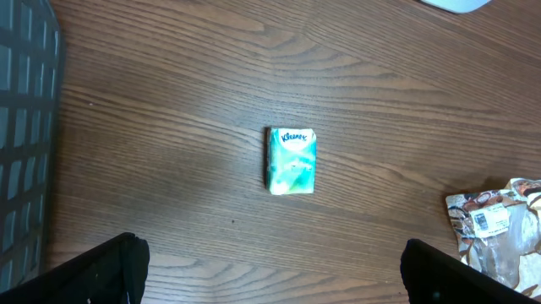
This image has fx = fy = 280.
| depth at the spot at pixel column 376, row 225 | 14.8 inches |
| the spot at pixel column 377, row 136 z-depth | 14.3 inches |
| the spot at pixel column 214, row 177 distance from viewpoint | 12.5 inches |
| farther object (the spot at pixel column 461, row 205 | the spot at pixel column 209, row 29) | the spot at pixel column 461, row 205 |
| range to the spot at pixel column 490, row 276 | 15.6 inches |
